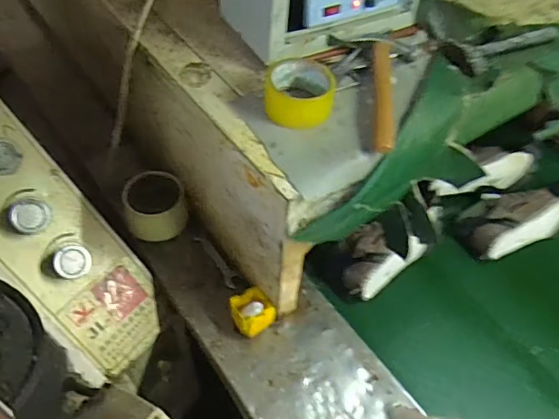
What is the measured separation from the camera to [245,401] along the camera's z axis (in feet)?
2.52

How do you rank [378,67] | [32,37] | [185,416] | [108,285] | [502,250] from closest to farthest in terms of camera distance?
[378,67]
[108,285]
[502,250]
[185,416]
[32,37]

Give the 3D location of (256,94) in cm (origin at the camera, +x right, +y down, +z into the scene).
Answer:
(-3.3, -16.5, 68.5)

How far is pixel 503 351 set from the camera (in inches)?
35.55

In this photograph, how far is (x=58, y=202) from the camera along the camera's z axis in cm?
83.8

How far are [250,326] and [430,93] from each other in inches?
18.24

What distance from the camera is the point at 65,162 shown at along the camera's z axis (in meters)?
1.03

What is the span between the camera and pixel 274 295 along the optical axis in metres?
0.80

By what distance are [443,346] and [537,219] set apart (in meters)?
0.33

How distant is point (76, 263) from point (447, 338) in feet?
2.28

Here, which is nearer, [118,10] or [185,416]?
[118,10]

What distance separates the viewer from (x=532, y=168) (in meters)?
1.14

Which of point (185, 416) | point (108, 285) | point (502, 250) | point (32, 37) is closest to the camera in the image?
point (108, 285)

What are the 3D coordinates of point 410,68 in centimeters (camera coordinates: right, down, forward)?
(20.1, -21.7, 73.5)

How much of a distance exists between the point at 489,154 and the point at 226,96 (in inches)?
26.14

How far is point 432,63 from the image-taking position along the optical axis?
0.74m

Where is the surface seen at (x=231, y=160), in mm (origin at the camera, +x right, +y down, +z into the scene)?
(-67, -68, 661)

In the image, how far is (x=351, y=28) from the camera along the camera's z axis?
76.8 centimetres

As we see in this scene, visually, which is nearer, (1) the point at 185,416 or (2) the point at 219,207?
(2) the point at 219,207

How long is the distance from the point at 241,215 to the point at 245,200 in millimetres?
54

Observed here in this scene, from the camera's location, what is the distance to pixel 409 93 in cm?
70.4

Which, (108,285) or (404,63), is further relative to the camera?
(108,285)

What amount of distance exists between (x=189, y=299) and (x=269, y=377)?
0.20m
